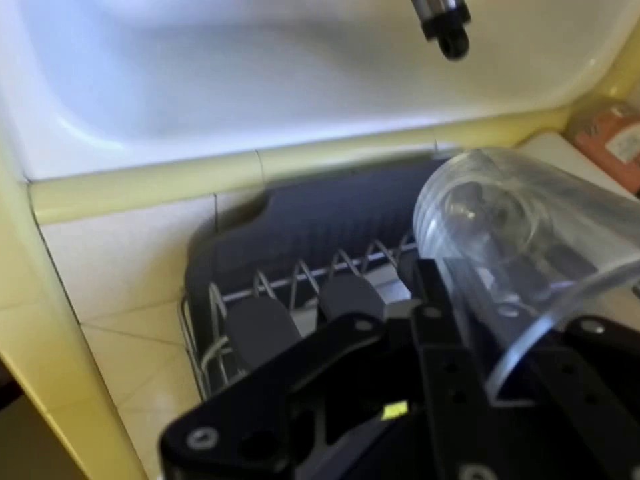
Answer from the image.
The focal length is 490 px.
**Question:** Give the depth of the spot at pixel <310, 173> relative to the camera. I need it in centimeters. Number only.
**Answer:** 38.3

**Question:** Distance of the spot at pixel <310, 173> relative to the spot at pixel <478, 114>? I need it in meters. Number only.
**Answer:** 0.182

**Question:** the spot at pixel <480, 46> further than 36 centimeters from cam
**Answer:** Yes

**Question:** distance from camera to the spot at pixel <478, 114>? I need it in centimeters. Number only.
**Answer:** 45.1

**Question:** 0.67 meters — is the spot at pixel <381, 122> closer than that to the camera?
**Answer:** Yes

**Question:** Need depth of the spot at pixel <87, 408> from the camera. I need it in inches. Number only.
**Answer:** 18.8

